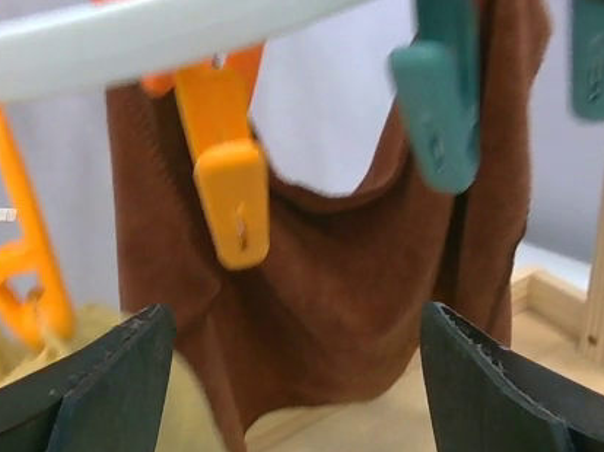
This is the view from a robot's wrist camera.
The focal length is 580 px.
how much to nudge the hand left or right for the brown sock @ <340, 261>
The horizontal offset in the image from the tool tip to the brown sock @ <340, 261> is 1.3 in right.

